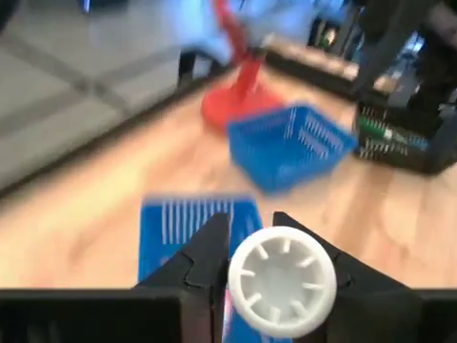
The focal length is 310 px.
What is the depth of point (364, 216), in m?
0.395
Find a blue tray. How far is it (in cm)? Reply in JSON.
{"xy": [290, 144], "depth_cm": 48.6}
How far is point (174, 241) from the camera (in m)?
0.296
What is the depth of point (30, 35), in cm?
257.2
